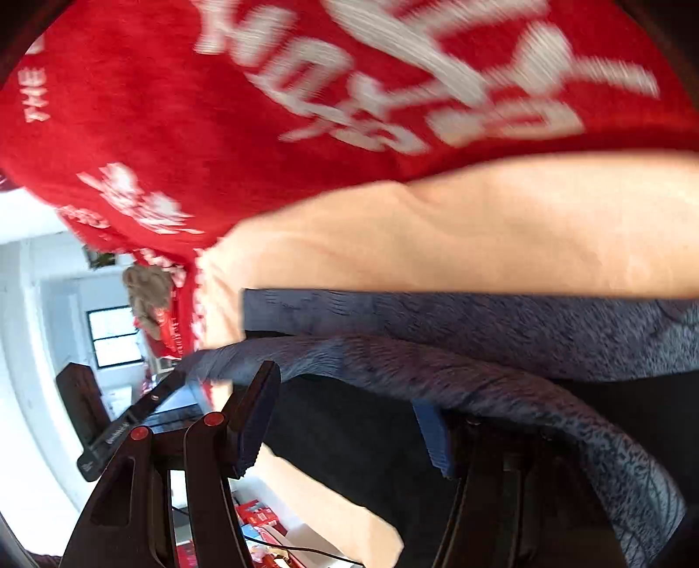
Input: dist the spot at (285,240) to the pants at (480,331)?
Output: around 191 mm
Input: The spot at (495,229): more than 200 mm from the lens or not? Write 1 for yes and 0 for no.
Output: 0
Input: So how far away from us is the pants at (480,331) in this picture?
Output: around 119 mm
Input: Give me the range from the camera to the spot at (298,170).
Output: around 171 mm
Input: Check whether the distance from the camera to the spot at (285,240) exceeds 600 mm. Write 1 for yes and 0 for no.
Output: 0
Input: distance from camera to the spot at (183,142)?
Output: around 141 mm
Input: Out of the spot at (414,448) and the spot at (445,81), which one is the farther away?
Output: the spot at (414,448)
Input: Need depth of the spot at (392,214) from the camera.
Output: around 162 mm
